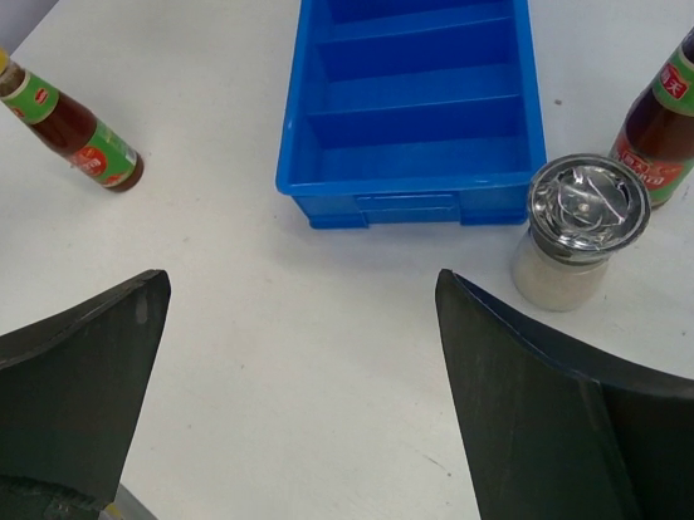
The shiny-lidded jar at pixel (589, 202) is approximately 5 cm in width.
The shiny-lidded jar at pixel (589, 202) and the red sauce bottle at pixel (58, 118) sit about 43 cm from each other.
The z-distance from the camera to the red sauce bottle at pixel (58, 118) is 44 cm.
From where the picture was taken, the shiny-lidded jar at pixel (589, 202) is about 27 cm away.
